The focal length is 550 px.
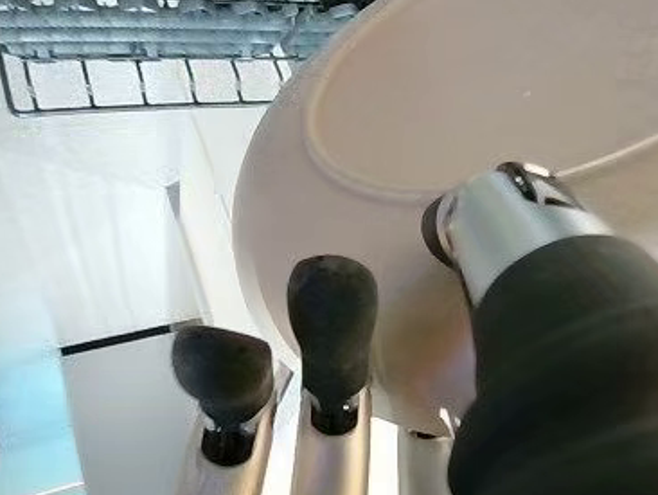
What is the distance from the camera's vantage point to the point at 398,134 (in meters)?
0.15

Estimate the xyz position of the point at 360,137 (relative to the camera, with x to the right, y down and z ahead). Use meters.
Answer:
(0.009, -0.030, 0.154)

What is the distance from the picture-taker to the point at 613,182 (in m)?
0.11

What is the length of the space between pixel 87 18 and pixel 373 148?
0.30 m

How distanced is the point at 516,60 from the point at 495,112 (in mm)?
20

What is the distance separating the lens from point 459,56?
0.530 feet

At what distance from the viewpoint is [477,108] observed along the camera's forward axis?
0.15m

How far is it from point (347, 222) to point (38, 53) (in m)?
0.35

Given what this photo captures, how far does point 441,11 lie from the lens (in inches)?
6.79

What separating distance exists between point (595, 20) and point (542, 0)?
19mm

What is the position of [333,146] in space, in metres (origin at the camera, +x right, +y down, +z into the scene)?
(0.002, -0.028, 0.155)

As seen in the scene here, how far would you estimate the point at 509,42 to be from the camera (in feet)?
0.52

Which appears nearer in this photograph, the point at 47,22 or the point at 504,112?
the point at 504,112

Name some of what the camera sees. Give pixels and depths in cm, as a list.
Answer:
- round beige ceramic plate [569, 119]: 13.2 cm

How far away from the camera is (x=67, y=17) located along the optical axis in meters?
0.37

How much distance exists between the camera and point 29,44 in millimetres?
388
